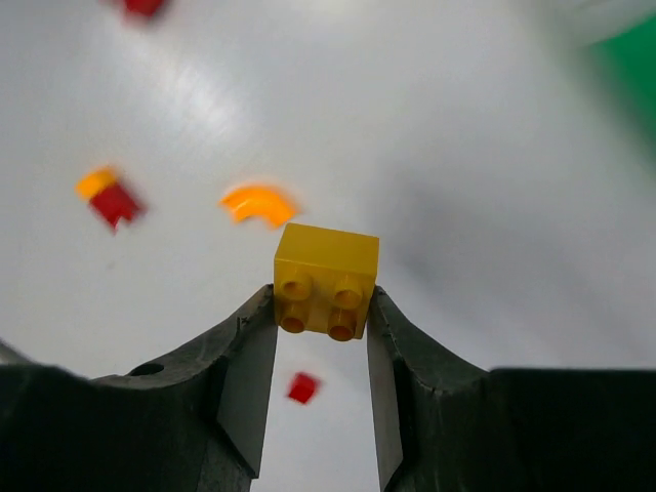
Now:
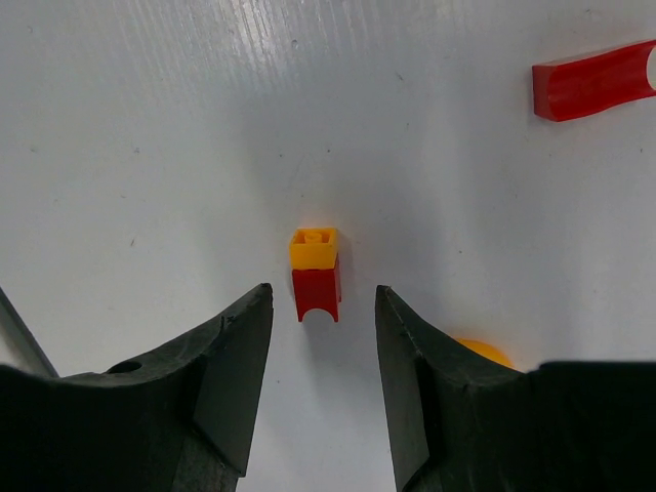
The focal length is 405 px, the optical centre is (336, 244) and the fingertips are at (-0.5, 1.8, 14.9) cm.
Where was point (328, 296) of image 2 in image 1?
[123, 203]
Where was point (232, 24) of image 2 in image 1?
out of view
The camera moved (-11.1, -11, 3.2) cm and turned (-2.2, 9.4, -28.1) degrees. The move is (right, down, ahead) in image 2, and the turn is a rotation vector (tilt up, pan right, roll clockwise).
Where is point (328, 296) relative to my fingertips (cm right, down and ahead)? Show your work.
Same point in image 1: (123, 203)
Lens distortion: small
With the camera's turn undone = (123, 203) rotated by (2.2, -9.4, 28.1) degrees = (85, 59)
Shift in x = 85 - 328 = -243 px
Pixels from centre = 85 - 336 = -251 px
Depth = (focal length * move right - pixels from centre * move ahead) / shift = (405 * (-11.1) - (-251) * 3.2) / (-243) = (-4495.5 - (-803.2)) / (-243) = -3692.3 / (-243) = 15.2 cm
Right of the camera = (x - centre x) * depth / focal length = (328 - 336) * 15.2 / 405 = -0.3 cm
Down from the camera = (y - centre y) * depth / focal length = (296 - 244) * 15.2 / 405 = 2.0 cm
Offset = (right, down, depth) - fingertips = (-0.3, 2.0, 15.2) - (-0.5, 1.8, 14.9) = (0.2, 0.2, 0.3) cm
If I closed now, would that point be between the fingertips? yes
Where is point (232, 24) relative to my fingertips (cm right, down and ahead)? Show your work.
Same point in image 1: out of view, so can't triangulate
Estimated depth ~ 13.1 cm
Right of the camera = (x - centre x) * depth / focal length = (232 - 336) * 13.1 / 405 = -3.4 cm
Down from the camera = (y - centre y) * depth / focal length = (24 - 244) * 13.1 / 405 = -7.1 cm
Offset = (right, down, depth) - fingertips = (-3.4, -7.1, 13.1) - (-0.5, 1.8, 14.9) = (-2.9, -8.9, -1.8) cm
If I closed now, would that point be between the fingertips? no
